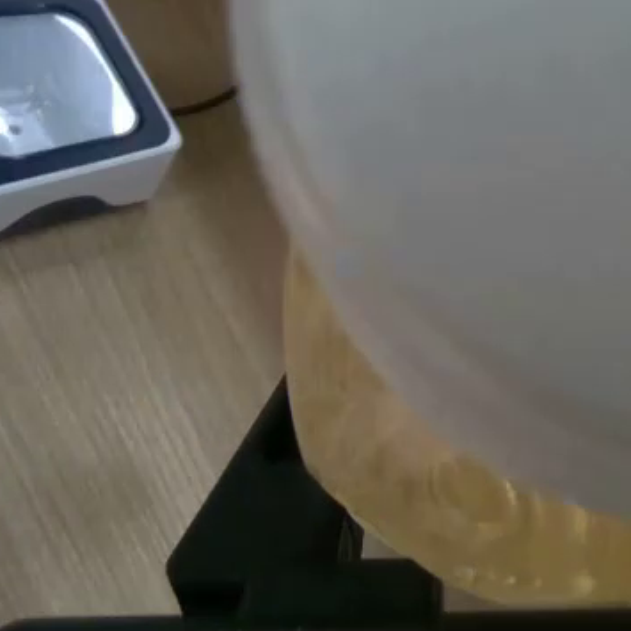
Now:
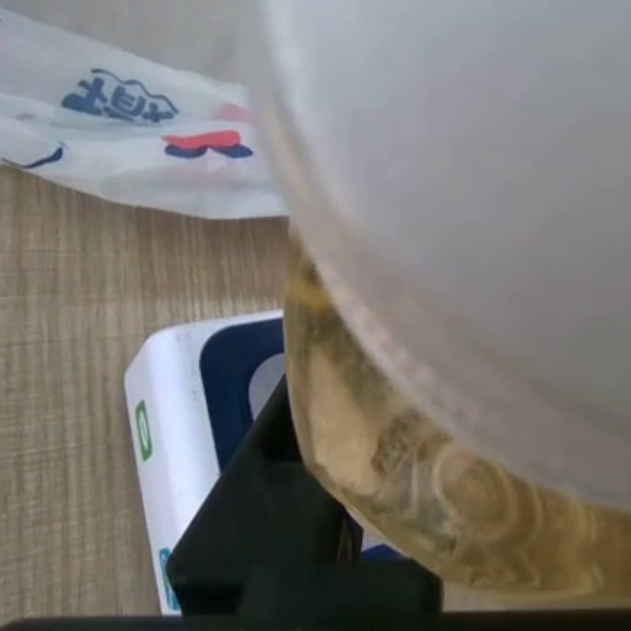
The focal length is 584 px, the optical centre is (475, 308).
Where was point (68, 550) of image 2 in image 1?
out of view
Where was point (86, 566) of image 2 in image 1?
out of view
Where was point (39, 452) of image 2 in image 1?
out of view
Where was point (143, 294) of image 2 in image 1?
out of view
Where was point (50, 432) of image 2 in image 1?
out of view
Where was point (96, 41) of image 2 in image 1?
out of view
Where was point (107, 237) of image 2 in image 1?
out of view
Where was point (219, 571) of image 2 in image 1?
on the gripper
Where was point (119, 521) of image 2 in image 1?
out of view
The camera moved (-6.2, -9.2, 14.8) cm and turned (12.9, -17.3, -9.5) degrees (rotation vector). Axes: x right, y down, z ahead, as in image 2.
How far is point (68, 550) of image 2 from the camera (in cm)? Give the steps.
Same point in image 1: out of view, so can't triangulate
Depth ≈ 17.3 cm
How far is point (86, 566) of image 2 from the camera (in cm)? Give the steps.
Same point in image 1: out of view, so can't triangulate
Depth ≈ 17.4 cm
